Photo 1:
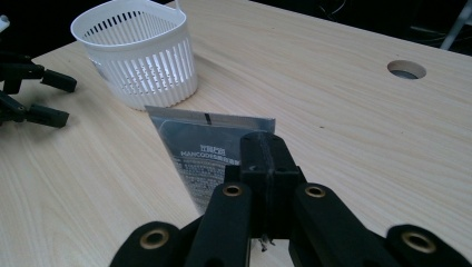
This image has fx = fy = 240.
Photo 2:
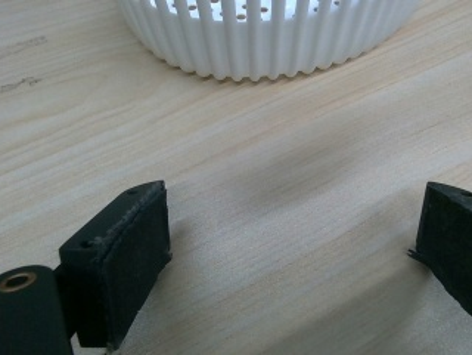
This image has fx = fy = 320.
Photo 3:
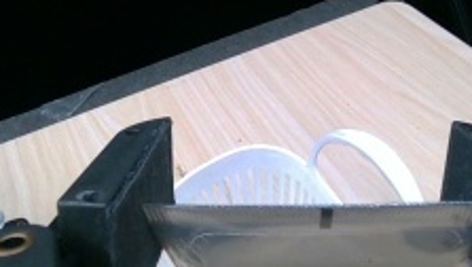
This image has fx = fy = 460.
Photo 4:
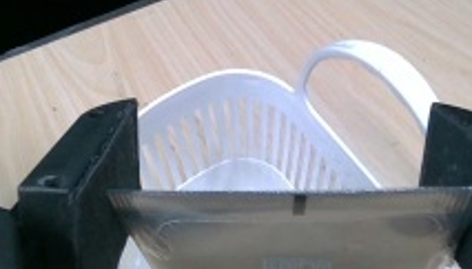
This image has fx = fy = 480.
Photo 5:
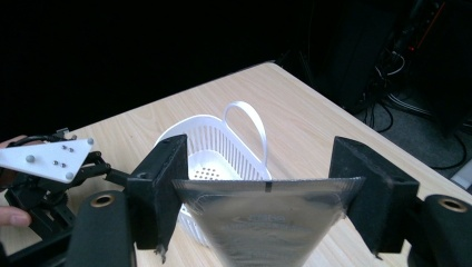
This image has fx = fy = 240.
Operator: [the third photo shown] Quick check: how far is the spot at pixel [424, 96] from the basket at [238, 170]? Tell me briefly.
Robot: Approximately 9.7 in.
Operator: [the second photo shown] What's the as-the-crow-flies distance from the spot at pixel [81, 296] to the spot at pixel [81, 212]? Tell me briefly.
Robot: Close to 2.6 in.
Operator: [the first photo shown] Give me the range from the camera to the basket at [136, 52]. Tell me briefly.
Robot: 10.2 in.
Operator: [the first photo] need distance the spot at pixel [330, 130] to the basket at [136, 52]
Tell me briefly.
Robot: Roughly 9.2 in.
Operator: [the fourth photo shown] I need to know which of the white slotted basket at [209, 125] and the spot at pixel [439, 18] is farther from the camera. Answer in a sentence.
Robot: That's the spot at pixel [439, 18].
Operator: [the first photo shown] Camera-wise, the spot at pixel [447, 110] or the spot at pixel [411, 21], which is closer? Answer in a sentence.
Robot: The spot at pixel [447, 110] is closer.
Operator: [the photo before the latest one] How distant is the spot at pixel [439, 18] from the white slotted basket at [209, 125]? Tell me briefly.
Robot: About 10.1 in, straight-line.
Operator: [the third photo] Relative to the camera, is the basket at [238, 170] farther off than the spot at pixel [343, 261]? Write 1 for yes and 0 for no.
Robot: 1
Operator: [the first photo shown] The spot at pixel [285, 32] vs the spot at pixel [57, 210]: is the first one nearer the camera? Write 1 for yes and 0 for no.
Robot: 0
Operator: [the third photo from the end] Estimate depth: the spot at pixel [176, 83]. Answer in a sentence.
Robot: That's 18.7 in.
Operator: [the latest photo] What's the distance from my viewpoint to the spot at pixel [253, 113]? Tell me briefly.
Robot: Close to 10.4 in.
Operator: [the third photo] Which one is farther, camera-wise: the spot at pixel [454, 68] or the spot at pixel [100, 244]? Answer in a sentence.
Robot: The spot at pixel [454, 68] is the more distant one.
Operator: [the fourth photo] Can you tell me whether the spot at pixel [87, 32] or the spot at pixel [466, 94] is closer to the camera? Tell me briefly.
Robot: The spot at pixel [466, 94], by the look of it.
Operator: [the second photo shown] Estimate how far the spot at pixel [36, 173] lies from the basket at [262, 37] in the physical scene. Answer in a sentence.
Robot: I get 4.1 in.
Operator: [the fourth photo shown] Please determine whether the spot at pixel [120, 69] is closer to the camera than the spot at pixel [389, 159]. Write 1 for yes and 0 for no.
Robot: 0
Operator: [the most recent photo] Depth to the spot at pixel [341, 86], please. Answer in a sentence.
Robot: It's roughly 56.1 in from the lens.
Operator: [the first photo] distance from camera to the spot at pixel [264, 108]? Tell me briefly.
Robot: Approximately 12.5 in.
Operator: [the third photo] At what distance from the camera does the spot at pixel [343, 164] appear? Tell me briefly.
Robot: Roughly 15.5 in from the viewpoint.
